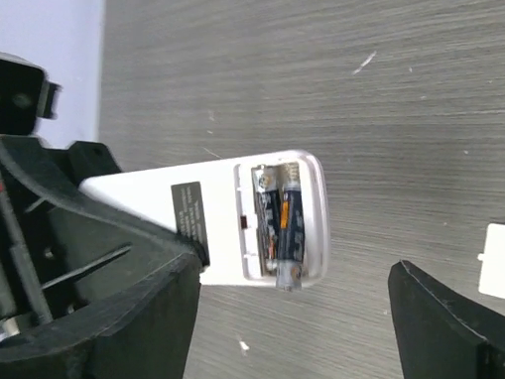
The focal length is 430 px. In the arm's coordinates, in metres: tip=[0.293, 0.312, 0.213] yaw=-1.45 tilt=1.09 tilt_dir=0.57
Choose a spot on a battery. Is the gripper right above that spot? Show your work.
Battery: pixel (292, 228)
Going straight down, the gripper lands at: (334, 266)
Offset right in the picture ≈ -0.011 m
Offset up in the picture ≈ 0.014 m
Picture right, in the arm's axes = (cos(yaw), sin(yaw)) = (cos(-1.45), sin(-1.45)) = (0.121, -0.993)
Picture up, in the arm's axes = (-sin(yaw), cos(yaw)) = (0.993, 0.121)
Move = offset right · picture right + offset up · picture up = -0.011 · (0.121, -0.993) + 0.014 · (0.993, 0.121) = (0.013, 0.013) m
Target = tip + move = (0.293, 0.312) + (0.013, 0.013) = (0.306, 0.325) m
Length of the move = √(0.013² + 0.013²) = 0.018 m
Lined up (within 0.02 m)? 0.018 < 0.02, so yes
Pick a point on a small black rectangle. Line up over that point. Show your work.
Small black rectangle: pixel (187, 196)
Going straight down, the gripper lands at: (334, 266)
Offset right in the picture ≈ -0.059 m
Offset up in the picture ≈ 0.028 m
Picture right, in the arm's axes = (cos(yaw), sin(yaw)) = (cos(-1.45), sin(-1.45)) = (0.121, -0.993)
Picture up, in the arm's axes = (-sin(yaw), cos(yaw)) = (0.993, 0.121)
Move = offset right · picture right + offset up · picture up = -0.059 · (0.121, -0.993) + 0.028 · (0.993, 0.121) = (0.021, 0.062) m
Target = tip + move = (0.293, 0.312) + (0.021, 0.062) = (0.314, 0.374) m
Length of the move = √(0.021² + 0.062²) = 0.065 m
Lined up before the move (within 0.02 m)? 0.065 ≥ 0.02, so no
